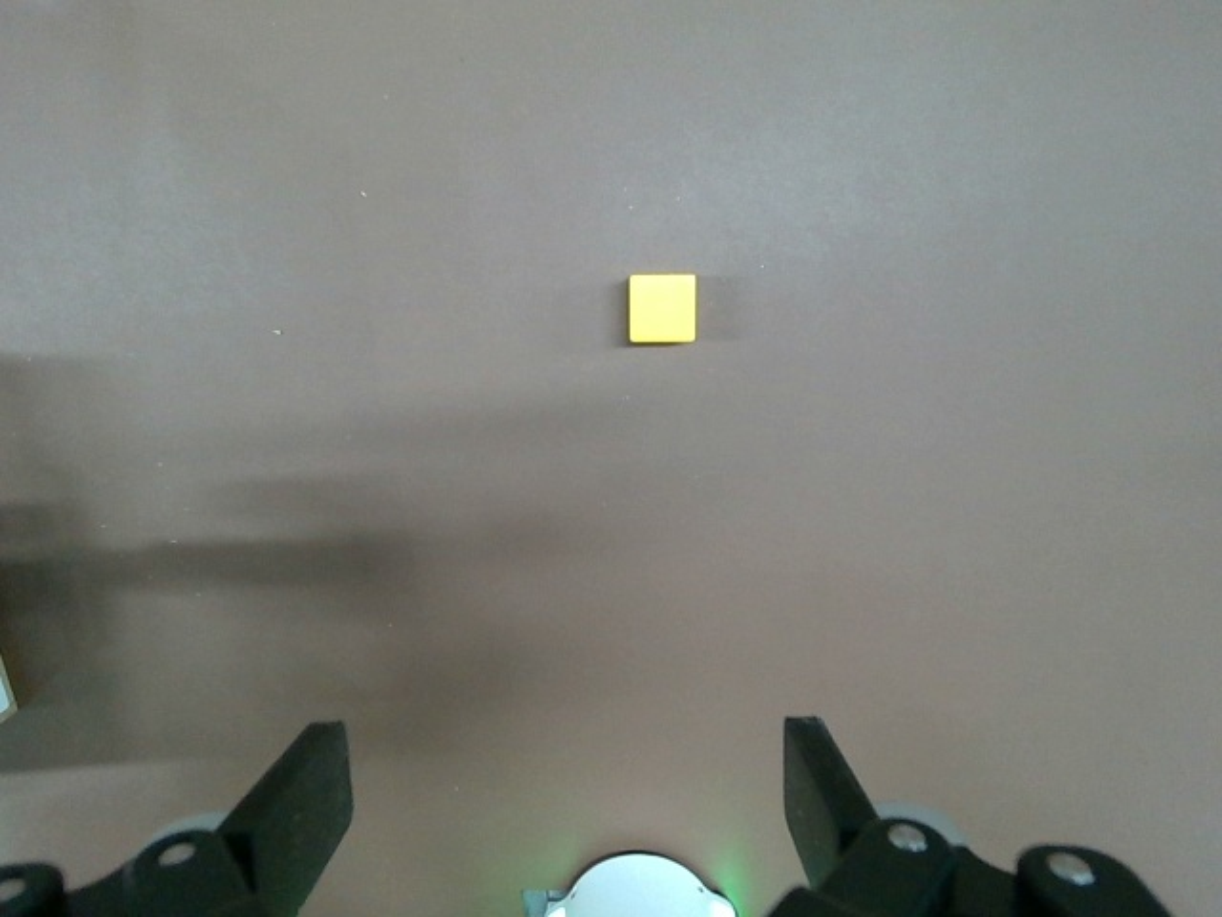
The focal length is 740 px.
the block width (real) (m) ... 0.053
